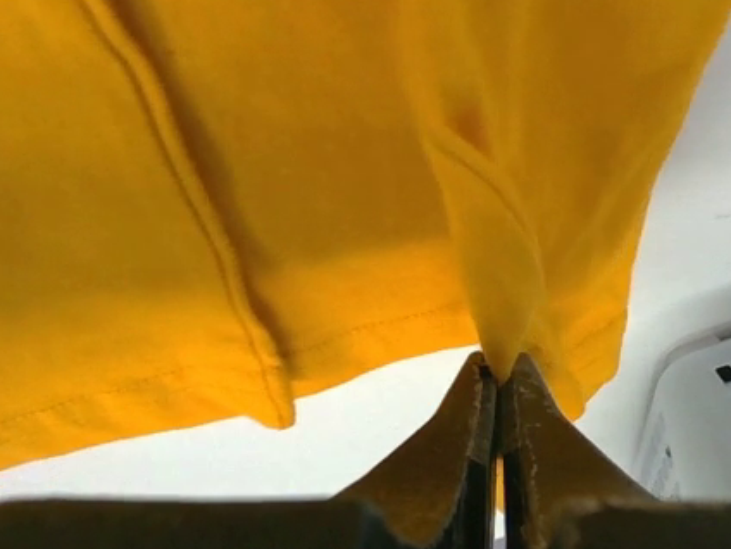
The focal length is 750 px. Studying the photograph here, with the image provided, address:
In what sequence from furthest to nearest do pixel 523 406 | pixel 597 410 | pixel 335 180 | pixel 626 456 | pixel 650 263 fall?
pixel 626 456
pixel 597 410
pixel 650 263
pixel 335 180
pixel 523 406

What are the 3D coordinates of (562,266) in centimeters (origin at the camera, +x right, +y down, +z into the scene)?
(5.2, -0.2, 18.9)

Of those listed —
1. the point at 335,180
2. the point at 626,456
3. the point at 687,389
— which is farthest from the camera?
the point at 626,456

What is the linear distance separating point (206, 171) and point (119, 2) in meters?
0.037

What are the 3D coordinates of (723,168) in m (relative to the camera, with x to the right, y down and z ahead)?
(0.097, -0.029, 0.189)

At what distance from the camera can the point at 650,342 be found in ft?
0.838

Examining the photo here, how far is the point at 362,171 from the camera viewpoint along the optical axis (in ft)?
0.550

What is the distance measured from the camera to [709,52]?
0.155 metres

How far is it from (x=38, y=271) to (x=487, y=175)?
0.314ft

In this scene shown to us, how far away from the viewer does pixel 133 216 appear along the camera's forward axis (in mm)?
162

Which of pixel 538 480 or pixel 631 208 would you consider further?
pixel 631 208

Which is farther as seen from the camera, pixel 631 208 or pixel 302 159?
pixel 631 208

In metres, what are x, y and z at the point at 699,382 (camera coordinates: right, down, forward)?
(0.116, 0.038, 0.245)

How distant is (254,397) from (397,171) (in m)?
0.074

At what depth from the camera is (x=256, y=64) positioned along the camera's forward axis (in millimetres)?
145

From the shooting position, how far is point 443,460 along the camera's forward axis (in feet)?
0.288

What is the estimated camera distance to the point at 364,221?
0.178m

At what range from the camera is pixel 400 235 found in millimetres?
184

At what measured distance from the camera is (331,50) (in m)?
0.145

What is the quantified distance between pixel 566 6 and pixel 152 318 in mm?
115

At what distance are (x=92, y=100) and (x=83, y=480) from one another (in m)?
0.140

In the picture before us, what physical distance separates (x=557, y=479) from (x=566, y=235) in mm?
113

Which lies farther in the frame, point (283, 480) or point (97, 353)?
point (283, 480)
